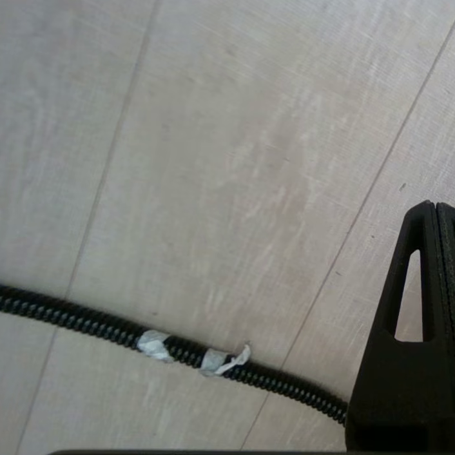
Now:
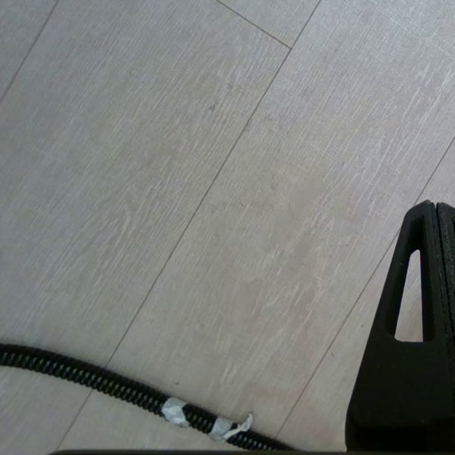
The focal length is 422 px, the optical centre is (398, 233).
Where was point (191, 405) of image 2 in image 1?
[175, 338]
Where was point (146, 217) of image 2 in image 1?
[64, 106]
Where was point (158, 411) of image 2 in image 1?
[135, 346]
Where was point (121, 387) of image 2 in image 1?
[85, 321]
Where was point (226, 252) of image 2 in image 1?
[182, 148]
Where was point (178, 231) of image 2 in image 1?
[112, 123]
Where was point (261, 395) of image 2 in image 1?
[257, 323]
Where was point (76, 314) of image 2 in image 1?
[11, 238]
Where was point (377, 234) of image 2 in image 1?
[383, 112]
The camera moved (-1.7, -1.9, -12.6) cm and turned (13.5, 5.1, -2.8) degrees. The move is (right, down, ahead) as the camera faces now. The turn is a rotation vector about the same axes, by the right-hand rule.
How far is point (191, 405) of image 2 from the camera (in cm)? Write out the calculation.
Match in image 1: (175, 338)
Lens distortion: small
Corrected for the turn = (175, 338) rotated by (-13.5, -5.1, 2.8) degrees = (92, 448)
Shift in x = 92 - 191 = -99 px
Pixels from centre = 92 - 398 = -306 px
Depth = (focal length × move right - pixels from centre × move ahead) / shift = (422 × (-1.7) - (-306) × (-12.6)) / (-99) = (-717.4 - 3855.6) / (-99) = -4573 / (-99) = 46.2 cm
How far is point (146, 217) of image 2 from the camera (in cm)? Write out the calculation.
Match in image 1: (64, 106)
Lens distortion: small
Corrected for the turn = (64, 106) rotated by (-13.5, -5.1, 2.8) degrees = (21, 186)
Shift in x = 21 - 146 = -125 px
Pixels from centre = 21 - 398 = -377 px
Depth = (focal length × move right - pixels from centre × move ahead) / shift = (422 × (-1.7) - (-377) × (-12.6)) / (-125) = (-717.4 - 4750.2) / (-125) = -5467.6 / (-125) = 43.7 cm
